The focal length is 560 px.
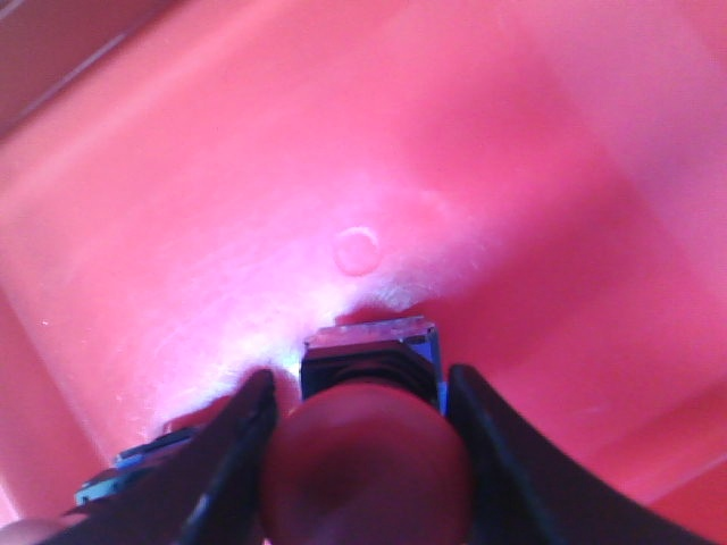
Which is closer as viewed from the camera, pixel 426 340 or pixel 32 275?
pixel 426 340

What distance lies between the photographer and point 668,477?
163 millimetres

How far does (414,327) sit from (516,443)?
0.070 meters

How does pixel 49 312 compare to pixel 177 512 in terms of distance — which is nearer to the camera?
pixel 177 512

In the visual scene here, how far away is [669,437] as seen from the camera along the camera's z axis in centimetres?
16.4

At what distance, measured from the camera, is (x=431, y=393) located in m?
0.112

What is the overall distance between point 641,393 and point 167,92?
0.582 ft

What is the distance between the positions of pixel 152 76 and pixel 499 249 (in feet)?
0.423

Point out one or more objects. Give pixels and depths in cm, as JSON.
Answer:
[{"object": "red button", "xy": [364, 453], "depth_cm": 8.4}, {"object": "red tray", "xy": [477, 172], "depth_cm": 17.3}]

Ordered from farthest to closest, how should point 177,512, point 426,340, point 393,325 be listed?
1. point 393,325
2. point 426,340
3. point 177,512

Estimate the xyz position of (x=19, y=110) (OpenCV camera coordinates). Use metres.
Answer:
(-0.118, -0.052, 0.195)

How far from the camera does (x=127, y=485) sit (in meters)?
0.143

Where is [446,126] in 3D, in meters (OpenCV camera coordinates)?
(0.027, -0.041, 0.175)

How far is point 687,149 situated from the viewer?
164 mm

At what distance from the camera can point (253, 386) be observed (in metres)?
0.104

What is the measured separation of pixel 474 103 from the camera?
0.174 meters

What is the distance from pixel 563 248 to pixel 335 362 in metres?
0.089

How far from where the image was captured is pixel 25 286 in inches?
7.81
